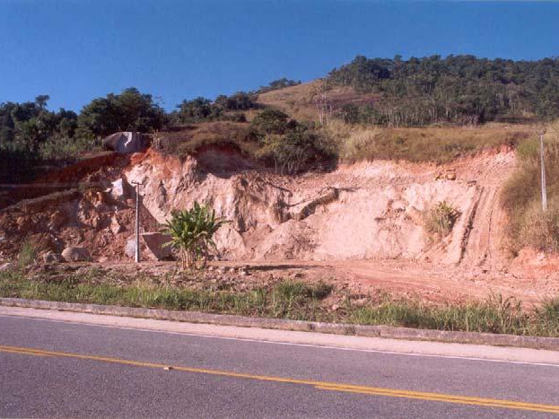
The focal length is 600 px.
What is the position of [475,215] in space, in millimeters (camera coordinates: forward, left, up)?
(27578, -9050, -291)

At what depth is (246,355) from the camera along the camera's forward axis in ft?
29.8

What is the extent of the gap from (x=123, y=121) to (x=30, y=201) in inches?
456

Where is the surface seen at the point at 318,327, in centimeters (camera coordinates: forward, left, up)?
(1173, -77, -232)

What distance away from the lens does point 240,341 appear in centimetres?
1048

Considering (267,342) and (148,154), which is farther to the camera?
(148,154)

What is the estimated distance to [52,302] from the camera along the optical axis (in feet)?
48.8

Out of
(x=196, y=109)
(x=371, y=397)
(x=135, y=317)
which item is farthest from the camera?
(x=196, y=109)

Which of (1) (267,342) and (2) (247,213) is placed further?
(2) (247,213)

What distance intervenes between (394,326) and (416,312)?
76 centimetres

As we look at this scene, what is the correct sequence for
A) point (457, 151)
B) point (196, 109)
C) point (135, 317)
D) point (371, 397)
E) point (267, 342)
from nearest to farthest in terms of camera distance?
point (371, 397) < point (267, 342) < point (135, 317) < point (457, 151) < point (196, 109)

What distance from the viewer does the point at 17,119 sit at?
189ft

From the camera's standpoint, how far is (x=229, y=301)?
14.7m

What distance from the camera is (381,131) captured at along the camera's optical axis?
121 ft

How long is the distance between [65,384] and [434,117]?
1940 inches

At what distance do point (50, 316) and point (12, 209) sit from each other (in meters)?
20.3

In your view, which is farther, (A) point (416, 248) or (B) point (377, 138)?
(B) point (377, 138)

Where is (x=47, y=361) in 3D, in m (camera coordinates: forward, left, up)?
(8.44, 3.27, -2.13)

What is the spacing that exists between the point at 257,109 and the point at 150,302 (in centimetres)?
5540

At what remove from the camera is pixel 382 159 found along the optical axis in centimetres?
3403

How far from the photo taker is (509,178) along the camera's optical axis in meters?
28.2

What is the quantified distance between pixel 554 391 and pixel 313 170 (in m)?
29.8

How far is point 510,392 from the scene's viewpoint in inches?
278
